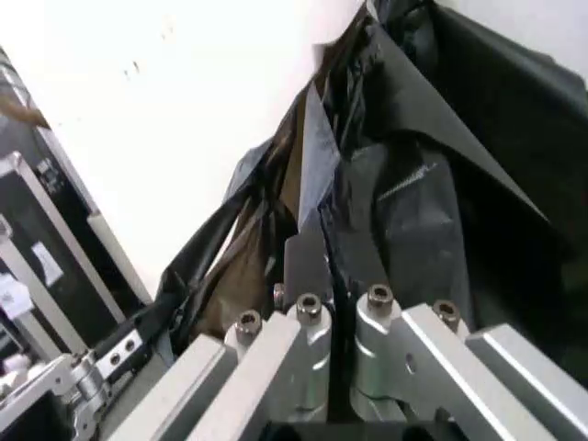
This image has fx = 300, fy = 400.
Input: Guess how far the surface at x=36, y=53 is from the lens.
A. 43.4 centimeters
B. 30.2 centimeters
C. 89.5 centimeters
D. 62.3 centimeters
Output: D. 62.3 centimeters
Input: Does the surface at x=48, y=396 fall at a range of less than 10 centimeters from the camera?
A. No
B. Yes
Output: A. No
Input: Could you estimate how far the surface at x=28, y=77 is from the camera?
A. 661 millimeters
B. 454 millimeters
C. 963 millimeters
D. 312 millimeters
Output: A. 661 millimeters
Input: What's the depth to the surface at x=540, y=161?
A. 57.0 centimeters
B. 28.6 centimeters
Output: B. 28.6 centimeters
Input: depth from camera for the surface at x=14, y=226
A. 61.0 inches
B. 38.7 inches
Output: B. 38.7 inches
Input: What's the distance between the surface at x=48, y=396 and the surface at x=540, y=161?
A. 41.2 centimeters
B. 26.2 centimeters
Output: A. 41.2 centimeters
